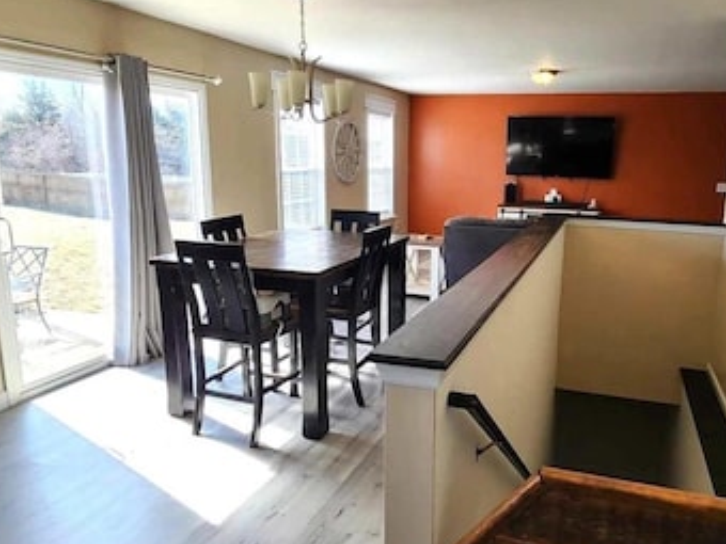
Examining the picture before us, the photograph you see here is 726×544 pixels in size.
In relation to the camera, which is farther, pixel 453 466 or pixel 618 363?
pixel 618 363

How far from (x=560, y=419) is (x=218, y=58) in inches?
156

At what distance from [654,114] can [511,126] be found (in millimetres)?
1918

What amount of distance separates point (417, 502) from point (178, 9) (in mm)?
3625

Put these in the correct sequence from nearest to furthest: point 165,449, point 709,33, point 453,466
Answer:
point 453,466, point 165,449, point 709,33

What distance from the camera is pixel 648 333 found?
3789mm

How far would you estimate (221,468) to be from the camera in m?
2.84

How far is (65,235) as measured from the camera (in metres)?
3.93

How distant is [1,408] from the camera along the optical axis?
3.52 meters

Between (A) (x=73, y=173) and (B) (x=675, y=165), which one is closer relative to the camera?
(A) (x=73, y=173)

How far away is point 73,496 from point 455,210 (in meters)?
6.66

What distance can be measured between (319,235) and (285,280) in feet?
4.02

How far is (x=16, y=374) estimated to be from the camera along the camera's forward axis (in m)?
3.58

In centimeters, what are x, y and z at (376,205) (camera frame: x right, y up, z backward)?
(25, 92, -787)

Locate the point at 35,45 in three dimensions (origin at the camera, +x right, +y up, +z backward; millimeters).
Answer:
(-1796, 1273, -3461)

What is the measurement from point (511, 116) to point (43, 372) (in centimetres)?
640

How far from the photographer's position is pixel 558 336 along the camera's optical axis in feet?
13.3

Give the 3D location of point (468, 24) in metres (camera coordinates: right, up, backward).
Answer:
(0.74, 1.69, -3.76)

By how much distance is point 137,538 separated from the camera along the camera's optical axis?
2.37 metres

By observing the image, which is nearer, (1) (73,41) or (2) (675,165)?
(1) (73,41)

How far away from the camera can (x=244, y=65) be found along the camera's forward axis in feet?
16.5

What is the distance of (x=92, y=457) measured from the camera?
2981 millimetres

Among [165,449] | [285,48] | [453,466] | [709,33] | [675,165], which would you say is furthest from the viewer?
[675,165]
